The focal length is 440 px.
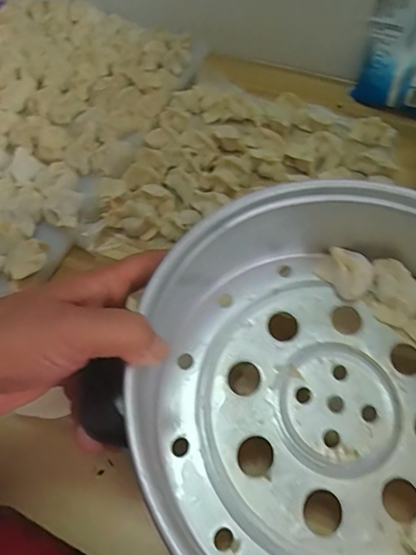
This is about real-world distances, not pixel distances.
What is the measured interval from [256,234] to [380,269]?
10.2 cm

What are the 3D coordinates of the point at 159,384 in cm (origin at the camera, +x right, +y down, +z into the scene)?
(-3.3, 7.2, 31.3)

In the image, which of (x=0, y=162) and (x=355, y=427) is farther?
(x=0, y=162)

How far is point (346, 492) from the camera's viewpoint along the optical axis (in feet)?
0.935

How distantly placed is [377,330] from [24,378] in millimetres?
250

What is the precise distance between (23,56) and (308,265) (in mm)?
445

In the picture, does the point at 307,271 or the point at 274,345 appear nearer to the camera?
the point at 274,345

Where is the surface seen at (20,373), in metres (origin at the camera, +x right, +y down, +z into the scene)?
(-0.085, 0.043, 0.211)

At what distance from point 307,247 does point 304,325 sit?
0.070m

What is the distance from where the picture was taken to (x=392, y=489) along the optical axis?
28.5 centimetres

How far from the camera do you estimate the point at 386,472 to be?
0.951ft

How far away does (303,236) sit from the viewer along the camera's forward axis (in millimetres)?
365

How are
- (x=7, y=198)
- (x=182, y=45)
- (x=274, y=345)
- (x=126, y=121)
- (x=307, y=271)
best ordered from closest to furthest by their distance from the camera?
(x=274, y=345)
(x=307, y=271)
(x=7, y=198)
(x=126, y=121)
(x=182, y=45)

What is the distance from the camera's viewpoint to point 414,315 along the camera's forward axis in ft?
1.095

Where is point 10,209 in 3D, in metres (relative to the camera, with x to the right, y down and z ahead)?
(-0.183, -0.064, 0.415)

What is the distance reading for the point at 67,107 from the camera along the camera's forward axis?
0.498 meters

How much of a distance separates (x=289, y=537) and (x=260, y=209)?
20.1 centimetres

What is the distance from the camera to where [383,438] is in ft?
0.983

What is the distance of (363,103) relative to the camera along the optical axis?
0.546m

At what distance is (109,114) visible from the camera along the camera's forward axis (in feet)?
1.574

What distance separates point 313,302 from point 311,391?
0.069 m

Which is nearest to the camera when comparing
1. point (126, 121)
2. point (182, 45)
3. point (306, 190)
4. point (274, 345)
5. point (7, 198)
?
point (306, 190)
